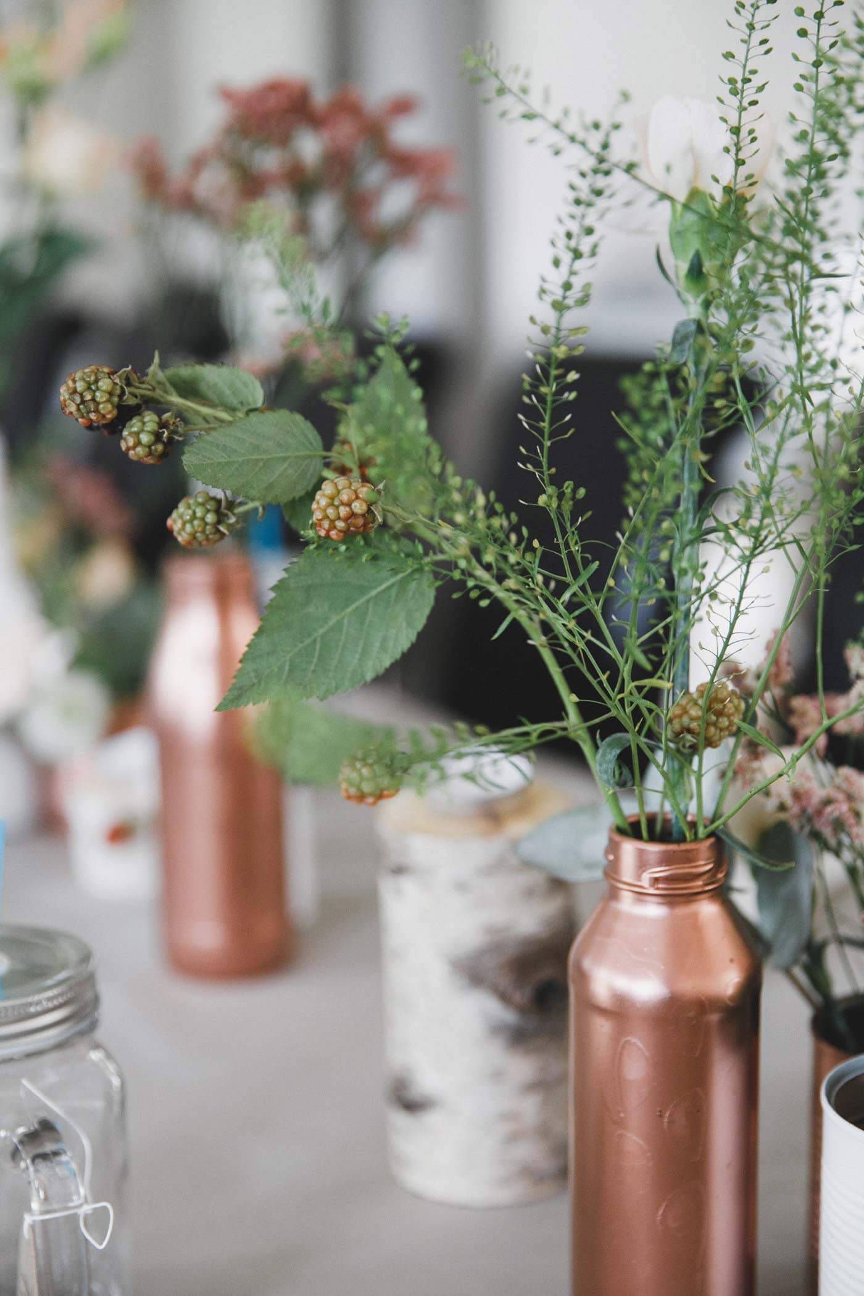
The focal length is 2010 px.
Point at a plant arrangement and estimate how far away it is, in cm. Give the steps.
Pixel: (305, 196)
Edges: (136, 147), (416, 229)
Span in the image = sqrt((416 - 136)^2 + (229 - 147)^2) = 292 px
Actual span ≈ 14.8 cm
Depth = focal length * actual span / span in the image = 2010 * 14.8 / 292 = 101.9 cm
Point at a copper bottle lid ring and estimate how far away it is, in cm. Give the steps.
Pixel: (664, 870)
Edges: (606, 861), (727, 870)
Span in the image = sqrt((727 - 606)^2 + (870 - 861)^2) = 121 px
Actual span ≈ 3.9 cm
Depth = focal length * actual span / span in the image = 2010 * 3.9 / 121 = 64.8 cm
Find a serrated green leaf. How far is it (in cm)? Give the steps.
Pixel: (333, 625)
Edges: (219, 708), (424, 571)
Span in the image = sqrt((424 - 219)^2 + (708 - 571)^2) = 247 px
Actual span ≈ 7.8 cm
Depth = focal length * actual span / span in the image = 2010 * 7.8 / 247 = 63.5 cm
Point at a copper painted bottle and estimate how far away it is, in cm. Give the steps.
Pixel: (215, 780)
Edges: (195, 555), (231, 975)
Span in the image = sqrt((231 - 195)^2 + (975 - 555)^2) = 422 px
Actual span ≈ 20.2 cm
Depth = focal length * actual span / span in the image = 2010 * 20.2 / 422 = 96.2 cm
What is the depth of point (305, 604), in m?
0.64
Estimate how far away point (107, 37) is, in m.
1.28
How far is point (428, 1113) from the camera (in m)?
0.79
